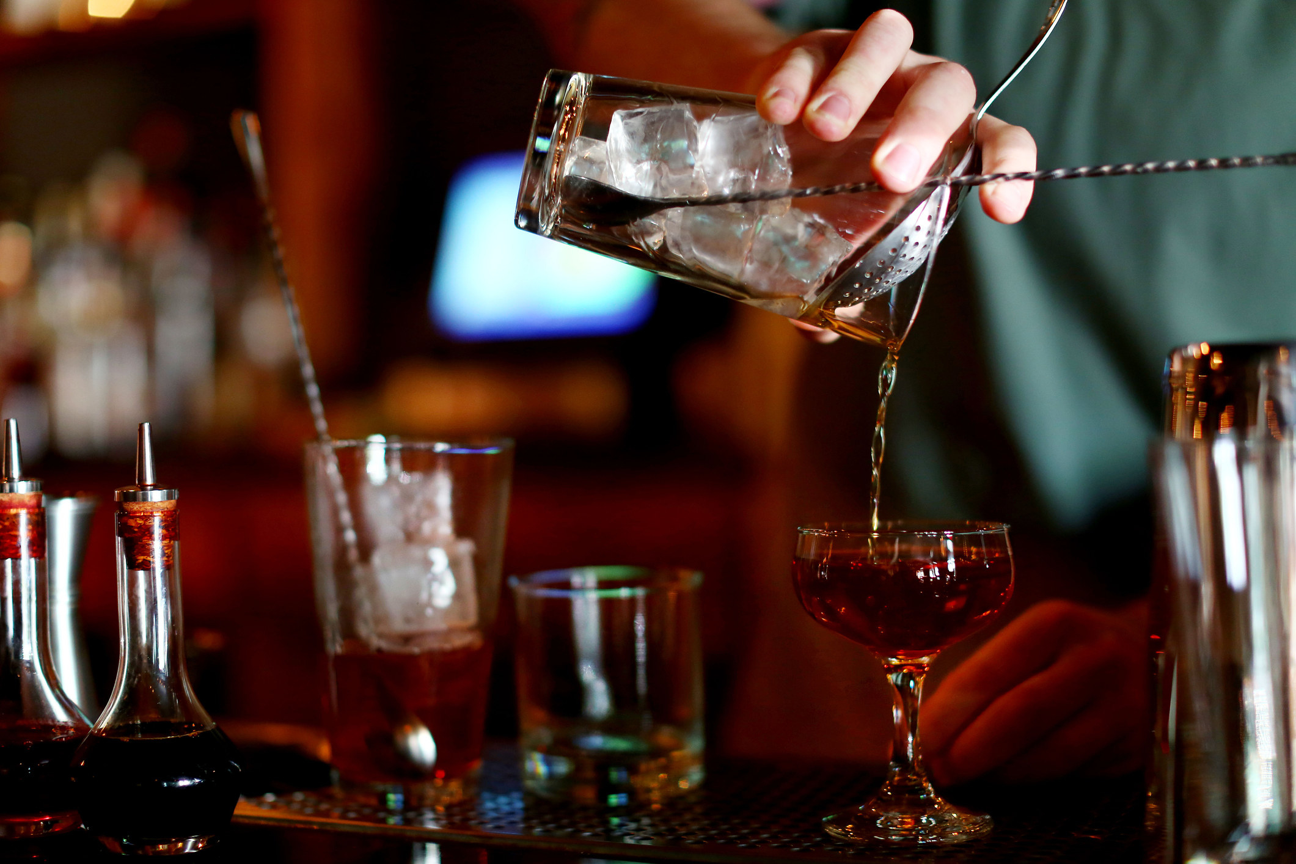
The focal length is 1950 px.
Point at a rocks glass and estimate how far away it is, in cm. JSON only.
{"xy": [611, 684], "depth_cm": 81.2}
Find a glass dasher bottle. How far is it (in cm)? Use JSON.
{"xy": [154, 699], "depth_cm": 72.5}
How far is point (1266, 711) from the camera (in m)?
0.609
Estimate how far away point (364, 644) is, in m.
0.815
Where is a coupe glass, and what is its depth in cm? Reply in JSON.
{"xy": [905, 633], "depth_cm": 76.0}
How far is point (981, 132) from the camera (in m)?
0.775
